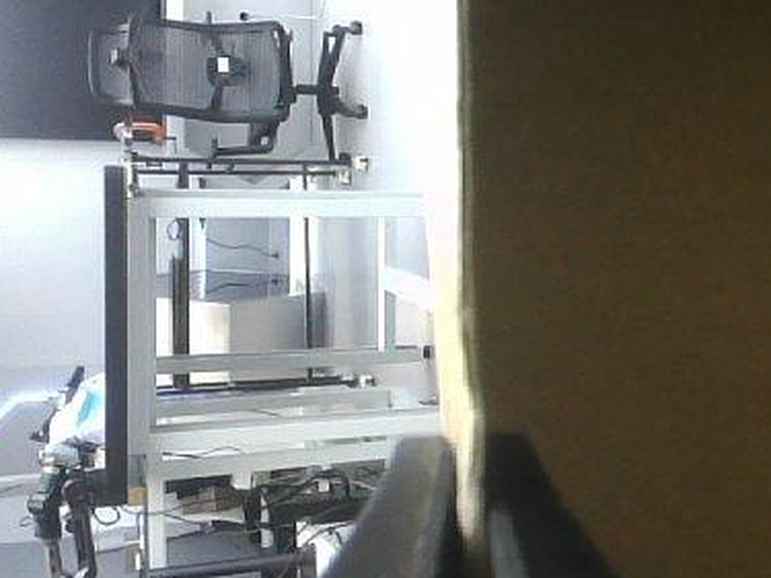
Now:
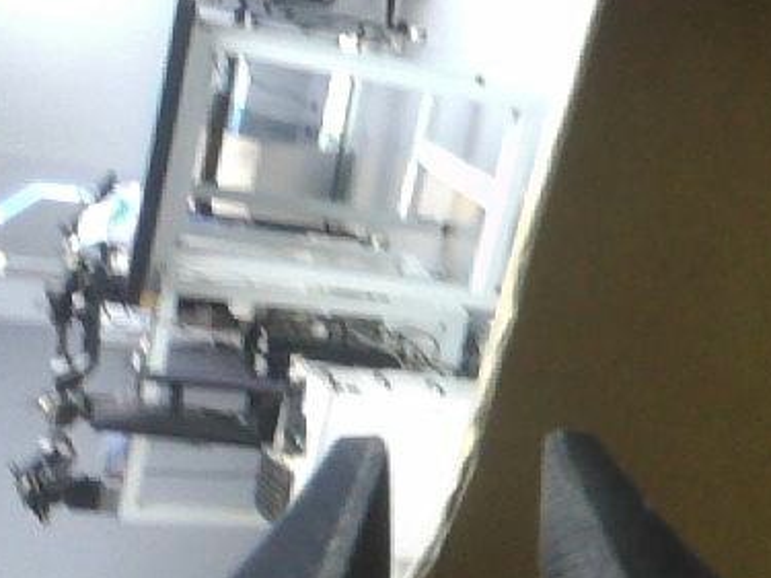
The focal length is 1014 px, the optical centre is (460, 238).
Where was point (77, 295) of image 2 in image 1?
[63, 505]
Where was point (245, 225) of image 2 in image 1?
[228, 391]
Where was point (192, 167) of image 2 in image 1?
[154, 340]
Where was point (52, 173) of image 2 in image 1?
[30, 380]
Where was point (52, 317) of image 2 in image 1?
[40, 535]
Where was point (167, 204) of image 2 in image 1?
[134, 385]
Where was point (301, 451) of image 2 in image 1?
out of view
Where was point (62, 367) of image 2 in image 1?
out of view
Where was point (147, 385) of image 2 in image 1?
out of view
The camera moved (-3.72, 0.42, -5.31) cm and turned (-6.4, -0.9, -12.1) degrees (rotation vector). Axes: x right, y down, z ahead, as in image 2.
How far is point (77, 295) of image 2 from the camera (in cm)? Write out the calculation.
Match in image 1: (63, 505)
Lens distortion: small
Corrected for the turn = (63, 505) rotated by (6.4, 0.9, 12.1) degrees = (54, 302)
Parallax in x = 54 - 77 = -23 px
Pixels from centre = 54 - 460 = -406 px
Depth = (focal length × move right - pixels from centre × move ahead) / parallax = (1014 × (-3.72) - (-406) × (-5.31)) / (-23) = (-3772.08 - 2155.86) / (-23) = -5927.94 / (-23) = 257.7 cm
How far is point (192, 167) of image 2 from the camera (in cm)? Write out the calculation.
Match in image 1: (154, 340)
Lens distortion: small
Corrected for the turn = (154, 340) rotated by (6.4, 0.9, 12.1) degrees = (169, 163)
Parallax in x = 169 - 192 = -23 px
Pixels from centre = 169 - 460 = -291 px
Depth = (focal length × move right - pixels from centre × move ahead) / parallax = (1014 × (-3.72) - (-291) × (-5.31)) / (-23) = (-3772.08 - 1545.21) / (-23) = -5317.29 / (-23) = 231.2 cm
